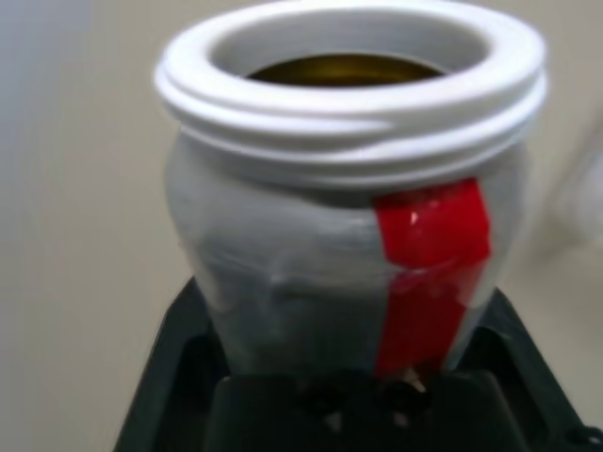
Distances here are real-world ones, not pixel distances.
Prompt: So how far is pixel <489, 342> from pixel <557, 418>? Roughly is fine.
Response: 2 centimetres

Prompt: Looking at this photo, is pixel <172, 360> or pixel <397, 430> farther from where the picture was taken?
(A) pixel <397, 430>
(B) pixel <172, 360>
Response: (B)

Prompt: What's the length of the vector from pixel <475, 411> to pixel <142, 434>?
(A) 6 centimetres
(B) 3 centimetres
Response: (A)

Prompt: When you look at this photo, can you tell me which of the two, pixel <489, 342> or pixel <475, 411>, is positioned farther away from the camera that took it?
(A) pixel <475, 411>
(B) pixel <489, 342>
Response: (B)

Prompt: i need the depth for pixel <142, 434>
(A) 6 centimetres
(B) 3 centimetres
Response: (A)

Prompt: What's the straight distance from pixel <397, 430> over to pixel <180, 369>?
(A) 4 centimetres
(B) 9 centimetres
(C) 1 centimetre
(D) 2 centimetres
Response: (A)

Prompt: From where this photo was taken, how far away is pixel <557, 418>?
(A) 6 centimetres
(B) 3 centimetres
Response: (A)

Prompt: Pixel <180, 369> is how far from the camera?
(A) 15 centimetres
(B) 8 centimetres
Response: (B)

